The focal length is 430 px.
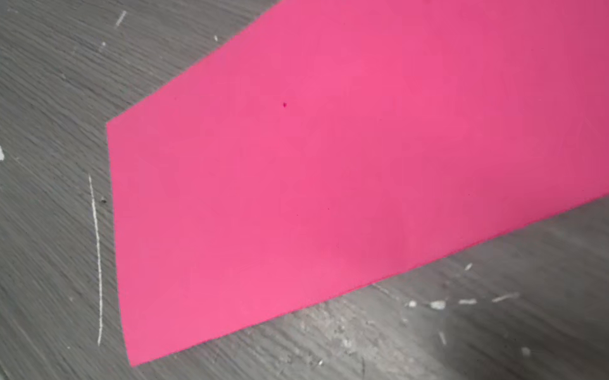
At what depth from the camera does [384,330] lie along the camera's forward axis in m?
0.136

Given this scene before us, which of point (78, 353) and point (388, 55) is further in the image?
point (78, 353)

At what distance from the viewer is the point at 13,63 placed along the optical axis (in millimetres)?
285

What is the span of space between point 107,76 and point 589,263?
22.5 centimetres

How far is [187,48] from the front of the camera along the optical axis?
0.645 feet

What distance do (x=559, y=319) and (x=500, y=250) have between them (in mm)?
23

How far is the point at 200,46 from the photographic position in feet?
0.630

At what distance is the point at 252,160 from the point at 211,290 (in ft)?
0.174

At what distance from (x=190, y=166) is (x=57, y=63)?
4.78 inches

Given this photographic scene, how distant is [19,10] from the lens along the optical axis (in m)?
0.284

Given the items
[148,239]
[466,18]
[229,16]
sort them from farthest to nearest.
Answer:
1. [148,239]
2. [229,16]
3. [466,18]

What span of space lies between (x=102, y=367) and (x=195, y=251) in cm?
8.3

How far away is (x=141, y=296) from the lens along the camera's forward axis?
0.674 ft

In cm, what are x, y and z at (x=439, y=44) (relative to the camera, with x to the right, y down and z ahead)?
(4.3, -4.3, 12.9)

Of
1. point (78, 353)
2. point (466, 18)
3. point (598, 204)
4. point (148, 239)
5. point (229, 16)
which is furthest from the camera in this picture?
point (78, 353)

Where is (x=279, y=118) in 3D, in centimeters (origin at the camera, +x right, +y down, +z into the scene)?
(-0.8, -2.5, 16.5)

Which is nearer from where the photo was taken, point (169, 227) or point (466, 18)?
point (466, 18)

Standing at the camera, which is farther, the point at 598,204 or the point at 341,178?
the point at 341,178

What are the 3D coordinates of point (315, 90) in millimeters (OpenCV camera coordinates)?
(5, -34, 156)

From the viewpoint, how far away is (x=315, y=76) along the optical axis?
0.511 ft

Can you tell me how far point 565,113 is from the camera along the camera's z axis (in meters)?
0.108

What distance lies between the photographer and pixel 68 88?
9.81 inches

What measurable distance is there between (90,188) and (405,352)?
180mm
